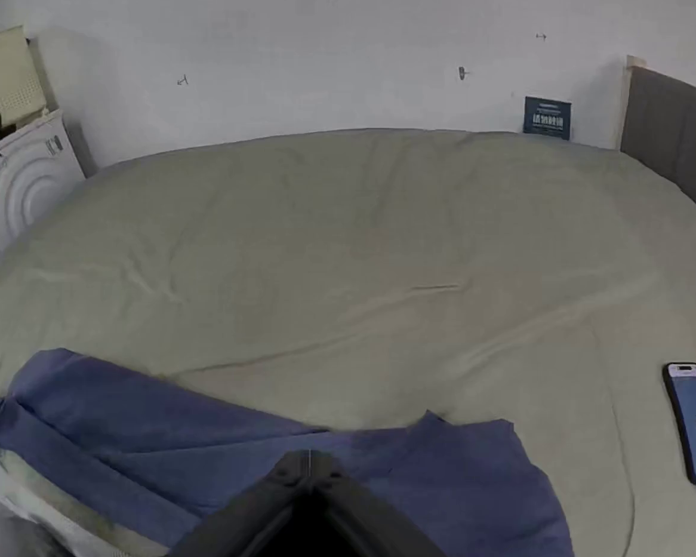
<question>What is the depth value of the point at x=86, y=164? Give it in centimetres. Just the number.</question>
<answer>128.9</answer>
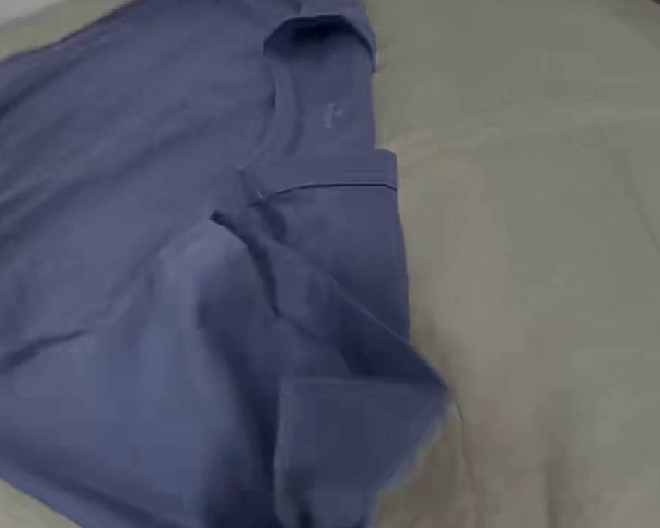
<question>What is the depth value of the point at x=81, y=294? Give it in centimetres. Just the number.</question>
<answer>16.9</answer>
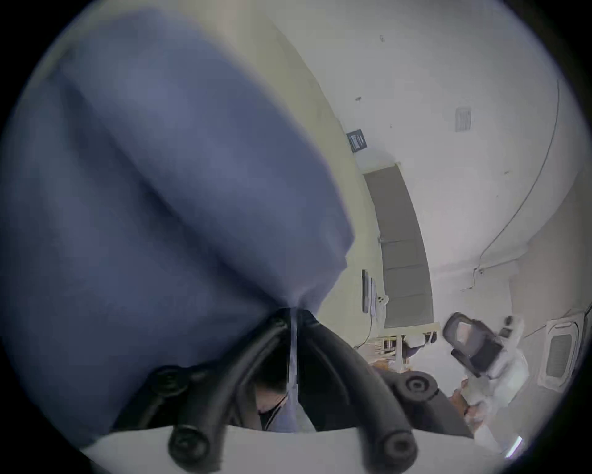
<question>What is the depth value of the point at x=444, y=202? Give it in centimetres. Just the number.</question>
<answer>151.1</answer>
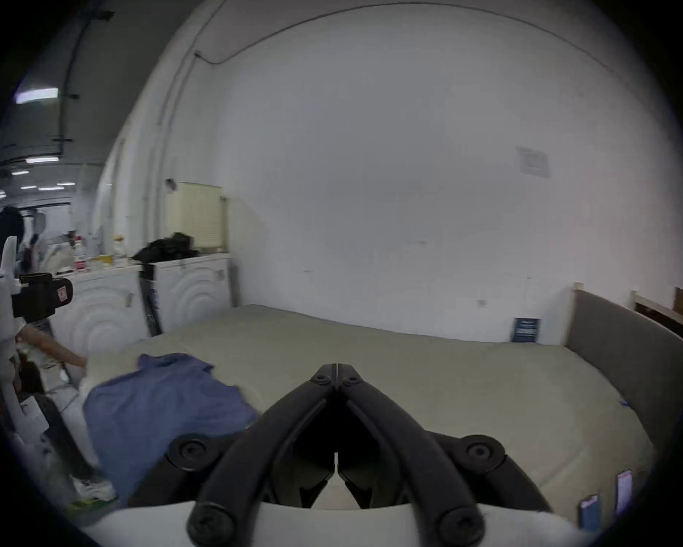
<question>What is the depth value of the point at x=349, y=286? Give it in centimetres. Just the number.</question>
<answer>115.6</answer>
